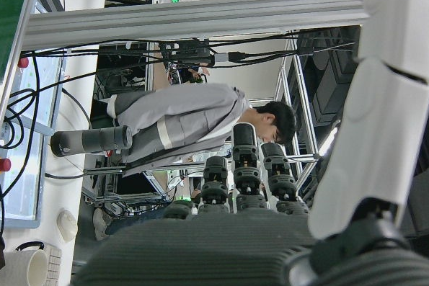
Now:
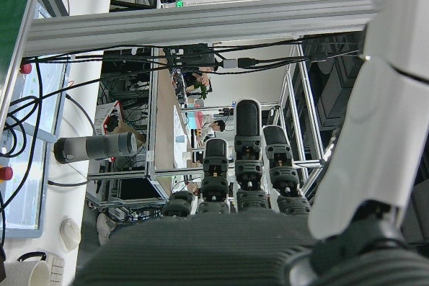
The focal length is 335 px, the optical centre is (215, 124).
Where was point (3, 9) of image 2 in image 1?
[3, 5]
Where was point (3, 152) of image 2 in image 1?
[2, 144]
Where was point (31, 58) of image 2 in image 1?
[28, 52]
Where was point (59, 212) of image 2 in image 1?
[56, 204]
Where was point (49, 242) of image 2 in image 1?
[46, 233]
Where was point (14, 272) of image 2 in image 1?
[13, 261]
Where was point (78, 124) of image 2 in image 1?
[74, 118]
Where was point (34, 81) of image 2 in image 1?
[31, 75]
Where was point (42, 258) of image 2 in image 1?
[40, 247]
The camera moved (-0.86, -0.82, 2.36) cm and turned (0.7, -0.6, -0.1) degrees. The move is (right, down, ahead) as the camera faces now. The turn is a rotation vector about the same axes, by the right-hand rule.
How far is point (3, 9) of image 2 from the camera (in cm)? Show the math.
Match in image 1: (3, 5)
Lens distortion: small
Corrected for the turn = (3, 5) rotated by (-0.7, 0.6, 0.1) degrees = (9, 10)
Disparity in x = 9 - 3 = 6 px, too small to triangulate
Depth by eye: about 35.7 cm
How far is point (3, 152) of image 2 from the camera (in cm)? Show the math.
Match in image 1: (2, 144)
Lens distortion: small
Corrected for the turn = (2, 144) rotated by (-0.7, 0.6, 0.1) degrees = (7, 148)
Disparity in x = 7 - 3 = 4 px, too small to triangulate
Depth by eye: about 70.2 cm
